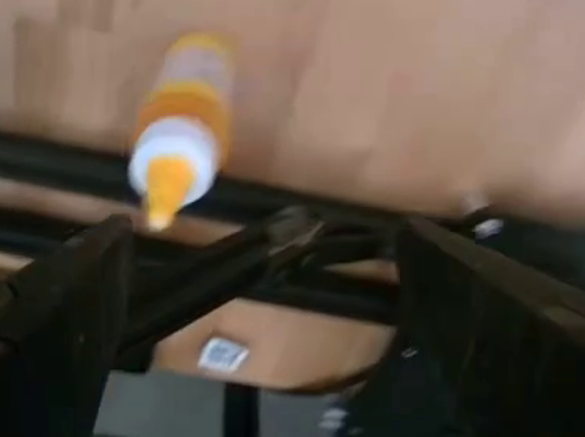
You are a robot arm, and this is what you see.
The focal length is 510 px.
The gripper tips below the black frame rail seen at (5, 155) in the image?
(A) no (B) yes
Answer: B
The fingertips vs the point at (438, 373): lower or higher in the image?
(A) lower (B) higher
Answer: B
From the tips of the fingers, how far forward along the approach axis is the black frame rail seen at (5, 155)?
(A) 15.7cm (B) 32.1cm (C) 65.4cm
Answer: A
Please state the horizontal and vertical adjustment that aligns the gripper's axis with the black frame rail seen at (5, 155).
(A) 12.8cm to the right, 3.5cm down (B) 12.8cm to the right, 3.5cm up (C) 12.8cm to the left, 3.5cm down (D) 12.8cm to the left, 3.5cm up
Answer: C
